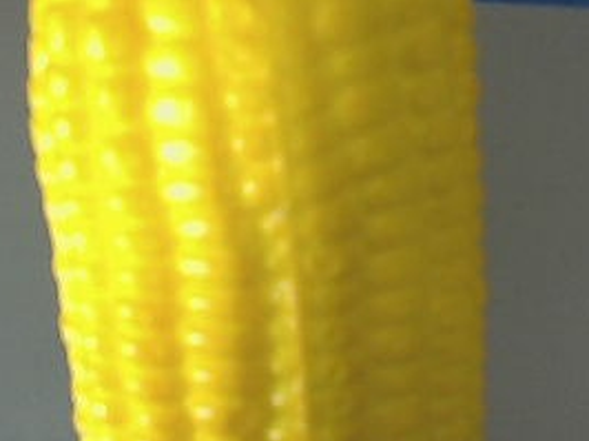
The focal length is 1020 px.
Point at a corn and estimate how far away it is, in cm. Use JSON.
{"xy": [253, 85], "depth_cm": 10.6}
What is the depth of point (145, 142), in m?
0.11
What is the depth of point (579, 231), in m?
0.26
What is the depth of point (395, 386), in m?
0.12
